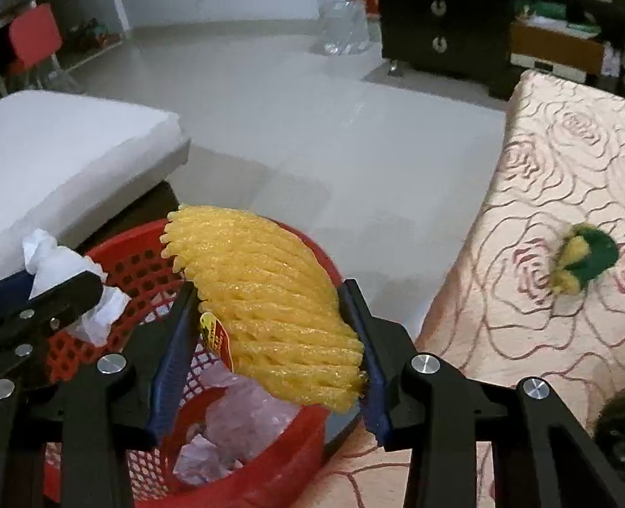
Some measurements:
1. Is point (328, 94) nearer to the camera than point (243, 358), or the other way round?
point (243, 358)
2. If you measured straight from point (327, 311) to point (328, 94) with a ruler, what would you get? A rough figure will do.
141 cm
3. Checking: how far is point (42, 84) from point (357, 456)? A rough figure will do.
277 cm
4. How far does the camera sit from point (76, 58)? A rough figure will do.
281 cm
